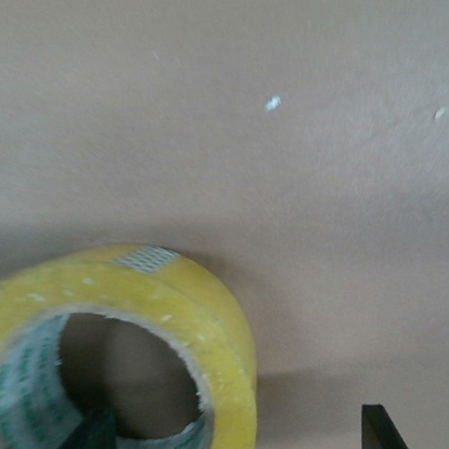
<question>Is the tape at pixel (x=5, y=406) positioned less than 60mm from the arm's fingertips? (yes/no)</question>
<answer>No.</answer>
